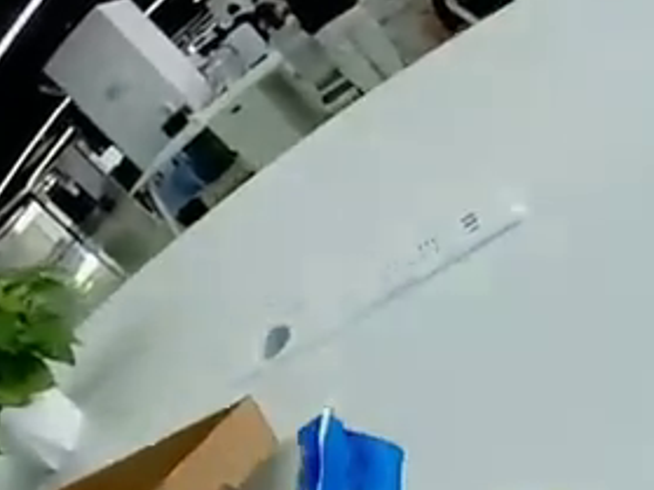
* **the spot at pixel [493, 151] depth estimate:** 46.5 cm.
* **closest between the spot at pixel [97, 214] and the spot at pixel [366, 205]:** The spot at pixel [366, 205].
* **farther-by the spot at pixel [167, 155] vs the spot at pixel [643, 177]:** 319.7 cm.
* **the spot at pixel [202, 10] ↔ the spot at pixel [493, 151] distance:** 634.2 cm.
* **closest between the spot at pixel [10, 380] and the spot at pixel [202, 10]:** The spot at pixel [10, 380].
